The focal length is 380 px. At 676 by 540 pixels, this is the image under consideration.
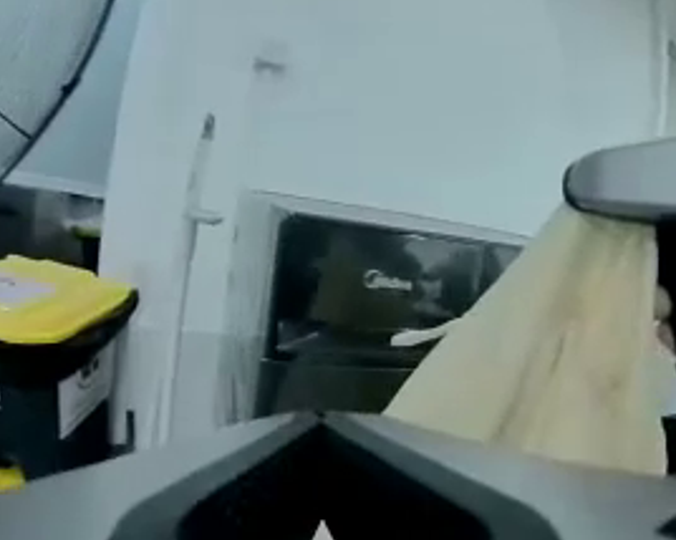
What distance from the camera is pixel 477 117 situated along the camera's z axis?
47.13 inches

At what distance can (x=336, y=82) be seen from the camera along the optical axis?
1.01m

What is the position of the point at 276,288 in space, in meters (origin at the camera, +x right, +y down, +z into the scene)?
(-0.053, 0.017, 0.327)

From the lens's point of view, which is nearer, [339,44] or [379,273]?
[379,273]

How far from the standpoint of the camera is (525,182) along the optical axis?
52.30 inches

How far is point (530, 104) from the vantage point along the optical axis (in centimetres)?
126.7

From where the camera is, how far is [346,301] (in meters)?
0.34

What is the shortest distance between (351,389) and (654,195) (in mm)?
302

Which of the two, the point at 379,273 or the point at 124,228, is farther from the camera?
the point at 124,228

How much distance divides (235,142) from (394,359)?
2.640 ft

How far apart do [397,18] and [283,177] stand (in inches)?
24.58

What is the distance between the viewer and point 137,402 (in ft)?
3.30

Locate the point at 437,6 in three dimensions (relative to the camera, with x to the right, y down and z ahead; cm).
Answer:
(34.2, -85.8, 105.9)

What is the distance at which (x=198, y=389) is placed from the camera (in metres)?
0.90

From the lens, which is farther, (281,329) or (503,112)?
(503,112)

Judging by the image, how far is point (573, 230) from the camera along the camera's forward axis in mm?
150

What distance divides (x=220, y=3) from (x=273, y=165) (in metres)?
0.48

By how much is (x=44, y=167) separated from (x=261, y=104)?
0.83 meters

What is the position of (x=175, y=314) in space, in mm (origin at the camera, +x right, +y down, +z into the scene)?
(-247, 72, 556)

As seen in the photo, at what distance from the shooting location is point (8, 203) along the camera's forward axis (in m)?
1.17

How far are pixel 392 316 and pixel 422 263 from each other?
0.06 metres

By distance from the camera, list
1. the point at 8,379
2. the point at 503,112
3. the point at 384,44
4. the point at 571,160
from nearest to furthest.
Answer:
1. the point at 8,379
2. the point at 384,44
3. the point at 503,112
4. the point at 571,160

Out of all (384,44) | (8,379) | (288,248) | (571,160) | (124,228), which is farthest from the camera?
(571,160)
